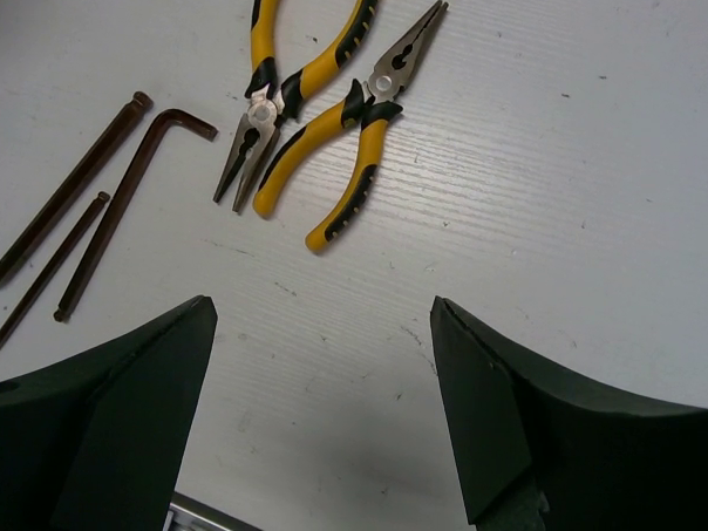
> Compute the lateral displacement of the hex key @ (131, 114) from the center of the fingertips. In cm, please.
Maybe 13.0 centimeters to the left.
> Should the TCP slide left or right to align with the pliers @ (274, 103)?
From what I can see, left.
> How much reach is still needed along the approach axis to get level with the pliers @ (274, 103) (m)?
The pliers @ (274, 103): 0.164 meters.
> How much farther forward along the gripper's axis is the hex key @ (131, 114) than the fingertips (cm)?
17.4 centimeters from the fingertips.
